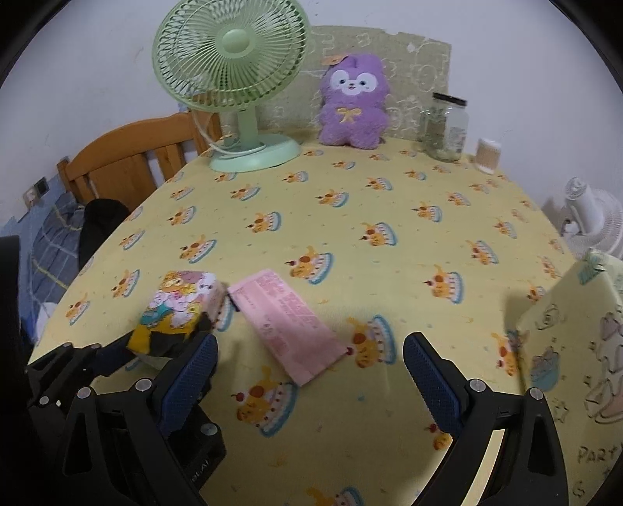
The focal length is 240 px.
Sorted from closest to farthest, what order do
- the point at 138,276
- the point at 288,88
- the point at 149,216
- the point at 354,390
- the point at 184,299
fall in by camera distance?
the point at 354,390, the point at 184,299, the point at 138,276, the point at 149,216, the point at 288,88

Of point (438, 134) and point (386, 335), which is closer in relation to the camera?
point (386, 335)

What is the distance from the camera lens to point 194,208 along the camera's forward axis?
285 millimetres

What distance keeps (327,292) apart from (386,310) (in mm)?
47

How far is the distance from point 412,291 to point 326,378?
97 millimetres

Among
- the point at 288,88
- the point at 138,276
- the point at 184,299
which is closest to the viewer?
the point at 184,299

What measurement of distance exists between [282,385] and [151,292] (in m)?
0.148

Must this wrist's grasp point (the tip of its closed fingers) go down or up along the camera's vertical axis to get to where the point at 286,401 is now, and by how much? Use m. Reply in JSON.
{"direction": "down", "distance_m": 0.042}

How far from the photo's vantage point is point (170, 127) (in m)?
0.497

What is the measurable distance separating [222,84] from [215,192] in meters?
0.158

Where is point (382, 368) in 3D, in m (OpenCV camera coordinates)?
(0.046, 0.063, 0.138)

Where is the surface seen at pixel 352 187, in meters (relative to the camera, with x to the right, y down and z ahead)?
(0.057, -0.107, 0.302)

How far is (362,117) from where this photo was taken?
1.240 feet

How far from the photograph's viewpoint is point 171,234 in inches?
9.71

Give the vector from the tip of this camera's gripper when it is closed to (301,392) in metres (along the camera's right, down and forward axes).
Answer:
(-0.006, 0.038, 0.000)

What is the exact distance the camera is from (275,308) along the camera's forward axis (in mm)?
162

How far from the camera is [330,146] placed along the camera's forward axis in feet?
1.444

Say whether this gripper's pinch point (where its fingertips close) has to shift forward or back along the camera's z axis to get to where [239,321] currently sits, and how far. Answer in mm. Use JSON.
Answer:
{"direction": "forward", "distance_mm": 38}

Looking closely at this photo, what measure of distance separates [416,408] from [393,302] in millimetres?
81

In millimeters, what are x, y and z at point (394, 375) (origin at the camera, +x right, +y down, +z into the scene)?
(53, 67, 133)

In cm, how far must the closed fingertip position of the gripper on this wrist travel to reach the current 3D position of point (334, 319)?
4.0

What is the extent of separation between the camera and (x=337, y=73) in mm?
360

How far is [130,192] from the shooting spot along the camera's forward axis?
0.670 meters

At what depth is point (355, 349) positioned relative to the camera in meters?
0.149

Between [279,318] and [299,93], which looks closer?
[279,318]

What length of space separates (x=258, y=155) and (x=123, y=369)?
14.21 inches

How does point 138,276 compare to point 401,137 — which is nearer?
point 138,276
